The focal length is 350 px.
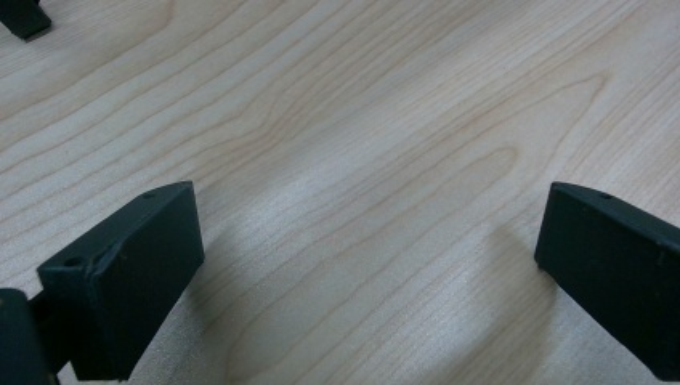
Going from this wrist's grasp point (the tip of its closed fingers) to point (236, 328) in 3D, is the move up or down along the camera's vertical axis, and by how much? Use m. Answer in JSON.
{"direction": "down", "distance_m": 0.028}

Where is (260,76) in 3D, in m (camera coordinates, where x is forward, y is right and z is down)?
(0.120, -0.027, -0.040)

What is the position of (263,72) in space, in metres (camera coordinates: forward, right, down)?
(0.120, -0.026, -0.042)

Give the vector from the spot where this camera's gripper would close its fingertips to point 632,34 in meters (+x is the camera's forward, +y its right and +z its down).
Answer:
(0.015, 0.099, -0.066)

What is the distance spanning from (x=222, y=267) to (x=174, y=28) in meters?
0.10

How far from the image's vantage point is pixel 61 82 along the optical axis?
119mm

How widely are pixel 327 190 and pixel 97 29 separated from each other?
110 millimetres

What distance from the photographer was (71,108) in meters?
0.11

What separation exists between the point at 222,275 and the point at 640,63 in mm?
156

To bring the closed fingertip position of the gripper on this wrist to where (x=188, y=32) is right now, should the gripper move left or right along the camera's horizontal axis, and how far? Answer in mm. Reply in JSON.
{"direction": "left", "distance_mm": 66}

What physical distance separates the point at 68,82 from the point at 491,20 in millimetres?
156

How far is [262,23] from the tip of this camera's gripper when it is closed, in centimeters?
8.3

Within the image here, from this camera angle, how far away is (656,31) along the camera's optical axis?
0.13 meters

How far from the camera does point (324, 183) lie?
103 mm

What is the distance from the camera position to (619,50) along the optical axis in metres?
0.12

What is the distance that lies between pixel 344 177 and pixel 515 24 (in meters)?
0.09

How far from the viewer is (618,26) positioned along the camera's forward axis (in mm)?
131

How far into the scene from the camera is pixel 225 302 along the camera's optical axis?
3.46 inches

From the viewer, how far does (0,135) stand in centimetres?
11.1

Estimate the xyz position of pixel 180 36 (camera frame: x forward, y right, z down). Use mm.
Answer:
(128, -59, -58)

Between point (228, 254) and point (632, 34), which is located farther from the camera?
point (632, 34)

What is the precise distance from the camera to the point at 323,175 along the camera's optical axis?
10.5cm

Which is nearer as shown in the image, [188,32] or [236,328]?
[236,328]

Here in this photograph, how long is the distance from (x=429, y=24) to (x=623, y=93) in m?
0.07
